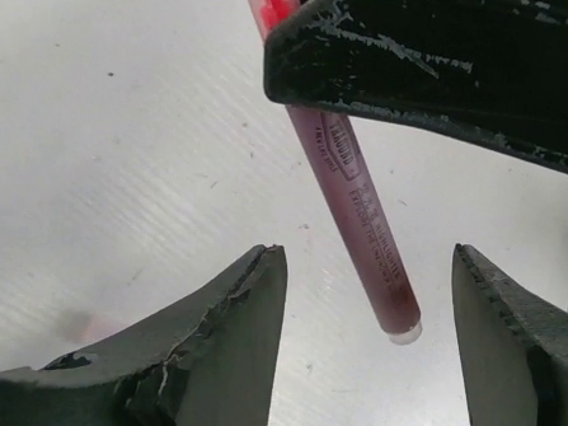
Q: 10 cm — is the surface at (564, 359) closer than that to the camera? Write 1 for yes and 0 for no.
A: 1
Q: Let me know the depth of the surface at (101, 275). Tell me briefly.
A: About 25.1 cm from the camera.
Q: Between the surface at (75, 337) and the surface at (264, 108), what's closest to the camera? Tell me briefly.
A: the surface at (75, 337)
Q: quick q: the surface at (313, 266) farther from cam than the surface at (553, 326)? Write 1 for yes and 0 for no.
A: 1
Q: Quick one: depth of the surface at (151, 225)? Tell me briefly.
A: Roughly 26.5 cm.
